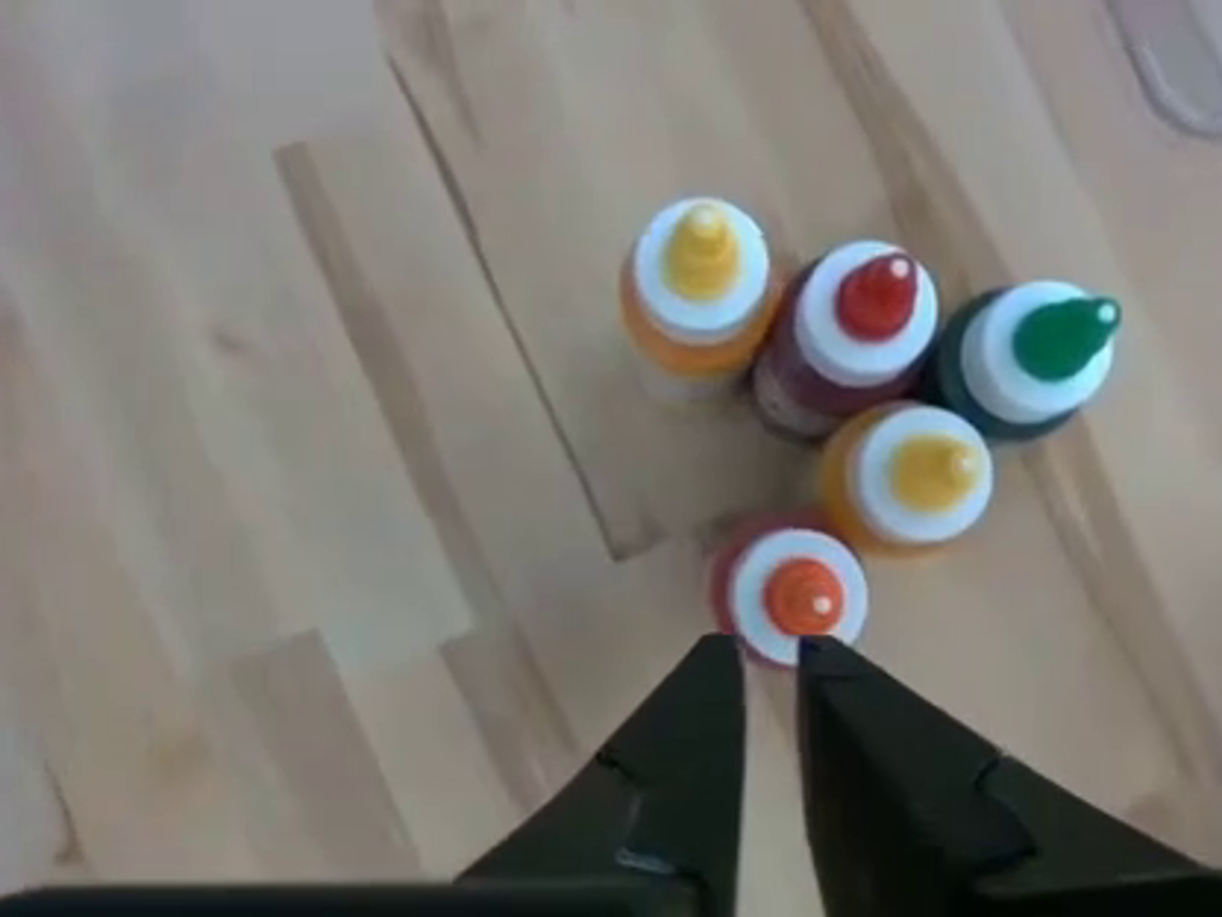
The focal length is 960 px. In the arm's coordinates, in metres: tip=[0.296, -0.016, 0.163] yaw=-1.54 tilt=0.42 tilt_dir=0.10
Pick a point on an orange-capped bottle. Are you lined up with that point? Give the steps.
Orange-capped bottle: pixel (800, 598)
Where the gripper would land: (750, 624)
Error right in the picture ≈ 0.007 m
Error up in the picture ≈ 0.010 m
Picture right, in the arm's axes = (cos(yaw), sin(yaw)) = (cos(-1.54), sin(-1.54)) = (0.031, -1.000)
Picture up, in the arm's axes = (-sin(yaw), cos(yaw)) = (1.000, 0.031)
Move = error right × picture right + error up × picture up = 0.007 × (0.031, -1.000) + 0.010 × (1.000, 0.031) = (0.010, -0.007) m
Goal = tip + move = (0.296, -0.016) + (0.010, -0.007) = (0.306, -0.023) m
Distance to move = √(0.010² + (-0.007)²) = 0.012 m
Lined up (within 0.02 m)? 0.012 < 0.02, so yes
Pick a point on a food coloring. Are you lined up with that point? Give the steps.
Food coloring: pixel (862, 383)
Where the gripper would land: (750, 624)
Error right in the picture ≈ 0.021 m
Error up in the picture ≈ 0.053 m
Picture right, in the arm's axes = (cos(yaw), sin(yaw)) = (cos(-1.54), sin(-1.54)) = (0.031, -1.000)
Picture up, in the arm's axes = (-sin(yaw), cos(yaw)) = (1.000, 0.031)
Move = error right × picture right + error up × picture up = 0.021 × (0.031, -1.000) + 0.053 × (1.000, 0.031) = (0.054, -0.019) m
Goal = tip + move = (0.296, -0.016) + (0.054, -0.019) = (0.350, -0.035) m
Distance to move = √(0.054² + (-0.019)²) = 0.057 m
Lined up (within 0.02 m)? 0.057 ≥ 0.02, so no
